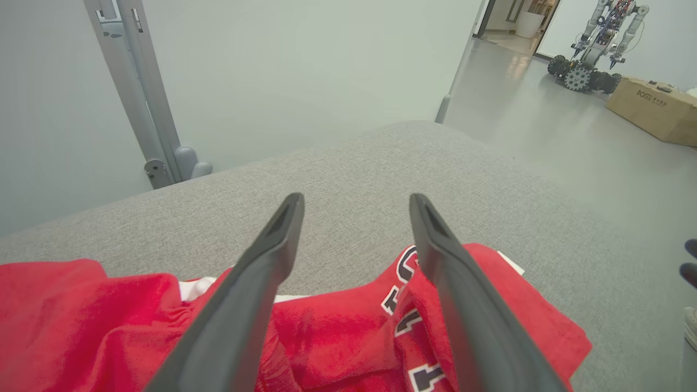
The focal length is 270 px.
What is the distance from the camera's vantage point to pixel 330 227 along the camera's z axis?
256 mm

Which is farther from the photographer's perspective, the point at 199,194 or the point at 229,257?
the point at 199,194

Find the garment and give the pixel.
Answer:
[337,337]

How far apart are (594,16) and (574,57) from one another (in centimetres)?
34.6

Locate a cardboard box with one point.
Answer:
(656, 108)

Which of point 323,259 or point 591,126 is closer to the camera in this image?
point 323,259

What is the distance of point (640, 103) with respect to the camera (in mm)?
1751

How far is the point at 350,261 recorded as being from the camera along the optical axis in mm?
231

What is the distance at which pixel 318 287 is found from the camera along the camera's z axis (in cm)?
20.2

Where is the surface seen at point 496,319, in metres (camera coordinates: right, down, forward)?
(0.035, 0.030, 0.061)

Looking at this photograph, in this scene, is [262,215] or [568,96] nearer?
[262,215]

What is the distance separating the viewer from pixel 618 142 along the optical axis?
5.116 ft

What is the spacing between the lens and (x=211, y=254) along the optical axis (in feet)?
0.68

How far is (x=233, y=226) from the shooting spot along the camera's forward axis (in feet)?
0.75

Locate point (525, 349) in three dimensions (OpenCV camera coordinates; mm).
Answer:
(38, 35, 55)

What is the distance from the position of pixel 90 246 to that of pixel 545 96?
103.94 inches

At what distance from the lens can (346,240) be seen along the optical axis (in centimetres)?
24.9

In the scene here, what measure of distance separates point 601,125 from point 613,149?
366mm

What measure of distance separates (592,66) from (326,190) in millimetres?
2963
